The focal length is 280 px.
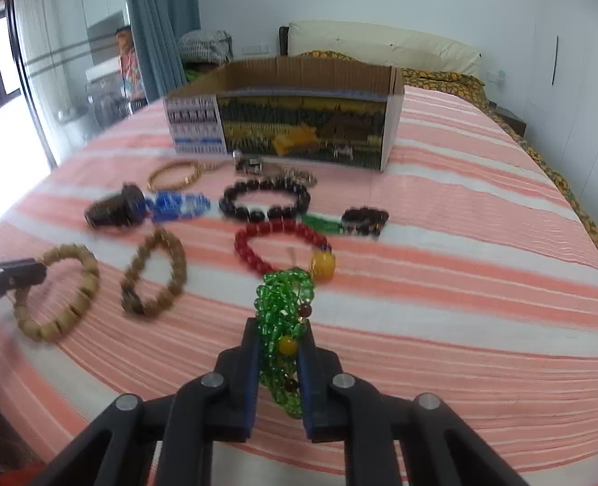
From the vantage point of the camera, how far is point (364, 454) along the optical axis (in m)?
0.047

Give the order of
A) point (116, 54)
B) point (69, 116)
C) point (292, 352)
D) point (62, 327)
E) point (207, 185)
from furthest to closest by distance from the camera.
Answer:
point (69, 116) → point (116, 54) → point (207, 185) → point (62, 327) → point (292, 352)

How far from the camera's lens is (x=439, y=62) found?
1.727 metres

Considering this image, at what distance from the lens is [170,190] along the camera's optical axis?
274 mm

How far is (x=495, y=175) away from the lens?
0.291 meters

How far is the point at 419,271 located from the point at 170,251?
0.617 ft

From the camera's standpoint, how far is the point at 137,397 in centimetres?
6.0

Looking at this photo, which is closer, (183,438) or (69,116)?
(183,438)

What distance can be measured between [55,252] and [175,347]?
0.170m

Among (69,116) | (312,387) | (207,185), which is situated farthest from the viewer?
(69,116)

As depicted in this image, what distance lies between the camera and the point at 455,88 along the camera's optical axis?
166.2cm

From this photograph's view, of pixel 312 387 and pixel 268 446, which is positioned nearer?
pixel 312 387

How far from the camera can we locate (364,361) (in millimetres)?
140

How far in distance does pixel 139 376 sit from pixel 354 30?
2484 mm

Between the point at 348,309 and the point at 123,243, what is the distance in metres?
0.195

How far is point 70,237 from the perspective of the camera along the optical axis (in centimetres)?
22.3

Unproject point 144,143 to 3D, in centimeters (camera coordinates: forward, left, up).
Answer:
(39.0, 25.2, 16.8)

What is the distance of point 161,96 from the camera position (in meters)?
1.564

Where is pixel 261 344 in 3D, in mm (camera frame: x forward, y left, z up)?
(98, 13, -37)

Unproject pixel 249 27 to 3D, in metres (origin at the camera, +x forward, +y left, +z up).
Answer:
(1.977, 0.408, 1.981)

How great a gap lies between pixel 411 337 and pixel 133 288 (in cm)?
18.8

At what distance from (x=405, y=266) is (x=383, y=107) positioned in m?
0.154

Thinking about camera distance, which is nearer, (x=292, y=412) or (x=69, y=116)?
(x=292, y=412)
